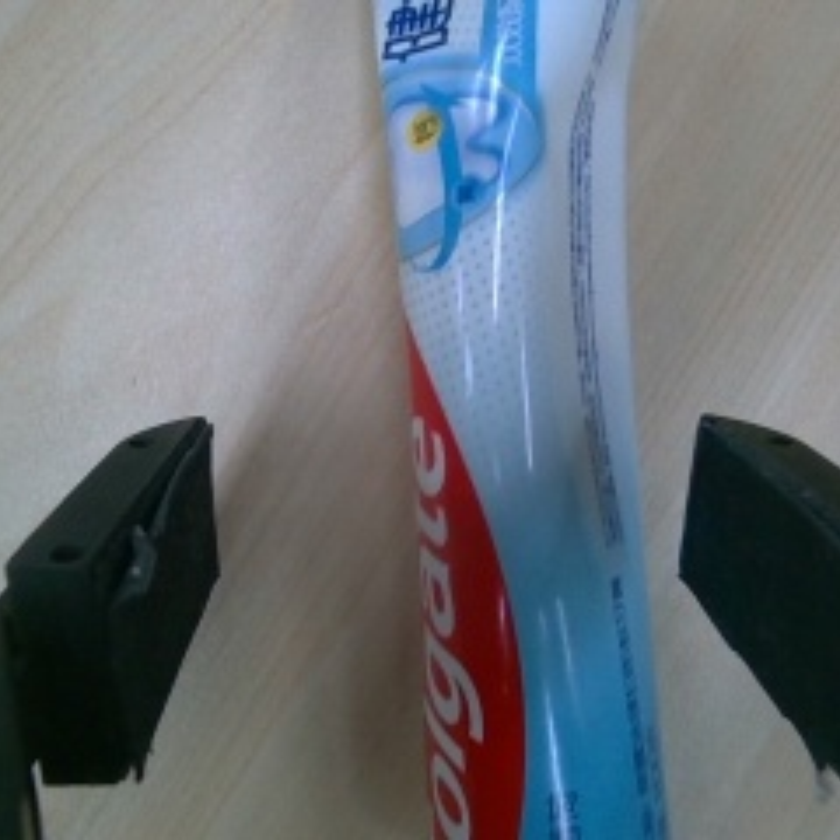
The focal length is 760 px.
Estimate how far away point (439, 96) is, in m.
0.104
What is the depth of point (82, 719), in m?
0.068
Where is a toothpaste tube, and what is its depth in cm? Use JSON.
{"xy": [505, 71], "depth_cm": 10.2}
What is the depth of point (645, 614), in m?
0.111
